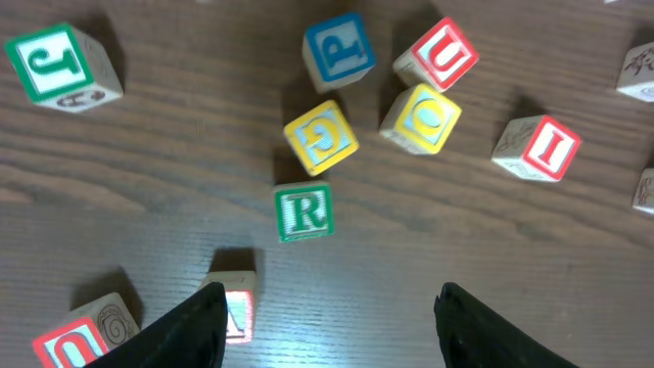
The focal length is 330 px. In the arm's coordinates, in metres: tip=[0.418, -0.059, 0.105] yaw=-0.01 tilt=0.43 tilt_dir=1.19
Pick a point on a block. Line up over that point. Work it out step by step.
Block: pixel (59, 59)
Where the gripper would land: (301, 238)
Offset right in the picture ~ -0.114 m
Offset up in the picture ~ 0.087 m
Picture right, in the arm's axes = (cos(yaw), sin(yaw)) = (cos(-0.01), sin(-0.01)) = (1.000, -0.010)
Picture up, in the arm's axes = (-sin(yaw), cos(yaw)) = (0.010, 1.000)
Move = offset right * picture right + offset up * picture up = -0.114 * (1.000, -0.010) + 0.087 * (0.010, 1.000) = (-0.113, 0.088) m
Target = tip + move = (0.418, -0.059) + (-0.113, 0.088) = (0.305, 0.029) m
Distance to move = sqrt((-0.113)**2 + 0.088**2) = 0.143 m
Already lined up (within 0.02 m)? 0.143 >= 0.02, so no
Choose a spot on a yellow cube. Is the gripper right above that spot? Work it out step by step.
Yellow cube: pixel (319, 133)
Where the gripper would land: (301, 238)
Offset right in the picture ~ 0.009 m
Offset up in the picture ~ 0.055 m
Picture right, in the arm's axes = (cos(yaw), sin(yaw)) = (cos(-0.01), sin(-0.01)) = (1.000, -0.010)
Picture up, in the arm's axes = (-sin(yaw), cos(yaw)) = (0.010, 1.000)
Move = offset right * picture right + offset up * picture up = 0.009 * (1.000, -0.010) + 0.055 * (0.010, 1.000) = (0.010, 0.055) m
Target = tip + move = (0.418, -0.059) + (0.010, 0.055) = (0.428, -0.004) m
Distance to move = sqrt(0.010**2 + 0.055**2) = 0.056 m
Lined up (within 0.02 m)? 0.056 >= 0.02, so no
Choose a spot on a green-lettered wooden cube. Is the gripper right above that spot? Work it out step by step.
Green-lettered wooden cube: pixel (302, 199)
Where the gripper would land: (301, 238)
Offset right in the picture ~ 0.001 m
Offset up in the picture ~ 0.021 m
Picture right, in the arm's axes = (cos(yaw), sin(yaw)) = (cos(-0.01), sin(-0.01)) = (1.000, -0.010)
Picture up, in the arm's axes = (-sin(yaw), cos(yaw)) = (0.010, 1.000)
Move = offset right * picture right + offset up * picture up = 0.001 * (1.000, -0.010) + 0.021 * (0.010, 1.000) = (0.001, 0.021) m
Target = tip + move = (0.418, -0.059) + (0.001, 0.021) = (0.419, -0.038) m
Distance to move = sqrt(0.001**2 + 0.021**2) = 0.021 m
Lined up (within 0.02 m)? 0.021 >= 0.02, so no
